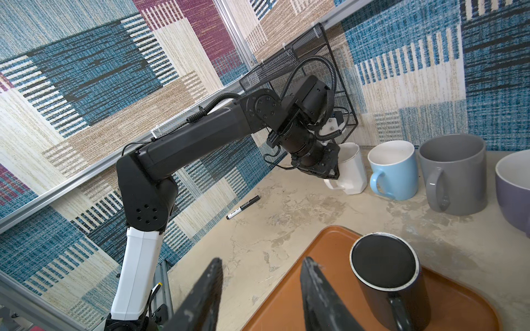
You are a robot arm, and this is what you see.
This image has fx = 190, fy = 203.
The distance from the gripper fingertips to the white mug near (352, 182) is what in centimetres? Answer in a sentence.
From the end effector fingertips to the white mug near (352, 182) it is 43.0 centimeters.
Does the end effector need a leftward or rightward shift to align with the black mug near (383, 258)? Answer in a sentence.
In the photo, the black mug near (383, 258) is found to the right of the gripper.
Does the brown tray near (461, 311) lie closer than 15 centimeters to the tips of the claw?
Nope.
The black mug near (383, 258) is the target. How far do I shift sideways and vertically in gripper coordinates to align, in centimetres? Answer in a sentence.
The alignment correction needed for the black mug near (383, 258) in the gripper's frame is 16.5 centimeters to the right and 13.0 centimeters down.
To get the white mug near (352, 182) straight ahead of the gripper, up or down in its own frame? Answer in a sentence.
For pointing at the white mug near (352, 182), the required vertical shift in the tool frame is down.
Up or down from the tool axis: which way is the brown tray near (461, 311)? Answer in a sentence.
For pointing at the brown tray near (461, 311), the required vertical shift in the end effector's frame is down.
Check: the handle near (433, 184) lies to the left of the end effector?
Nope.
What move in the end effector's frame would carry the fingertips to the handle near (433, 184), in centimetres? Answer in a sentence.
Measured from the fingertips in the gripper's frame, the handle near (433, 184) lies 27.6 centimeters to the right, 7.4 centimeters down and 18.5 centimeters forward.
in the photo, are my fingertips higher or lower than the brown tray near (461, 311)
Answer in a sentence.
The fingertips are higher in the photo.
